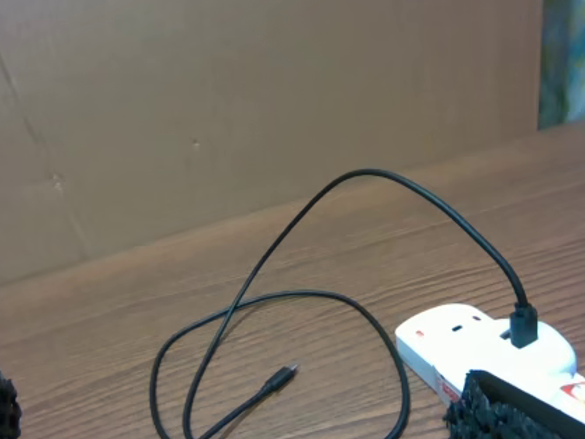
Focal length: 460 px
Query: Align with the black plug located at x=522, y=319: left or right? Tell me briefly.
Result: For alignment with the black plug located at x=522, y=319, the direction of travel is right.
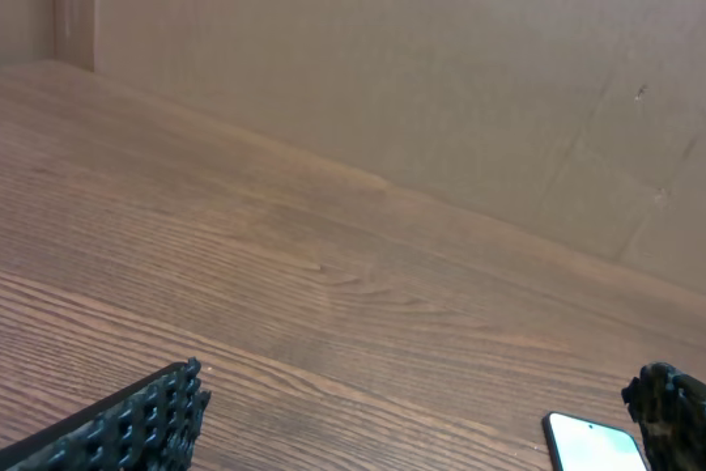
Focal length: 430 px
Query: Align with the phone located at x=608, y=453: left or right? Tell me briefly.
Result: For alignment with the phone located at x=608, y=453, the direction of travel is right.
